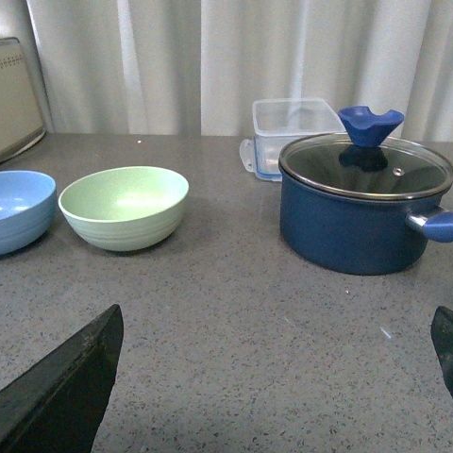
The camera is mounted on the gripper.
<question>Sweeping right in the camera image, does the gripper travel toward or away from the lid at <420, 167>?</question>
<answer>Toward.</answer>
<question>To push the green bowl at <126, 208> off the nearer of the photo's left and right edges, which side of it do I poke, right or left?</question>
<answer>Right.</answer>
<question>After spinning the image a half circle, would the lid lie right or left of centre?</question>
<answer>Left.</answer>
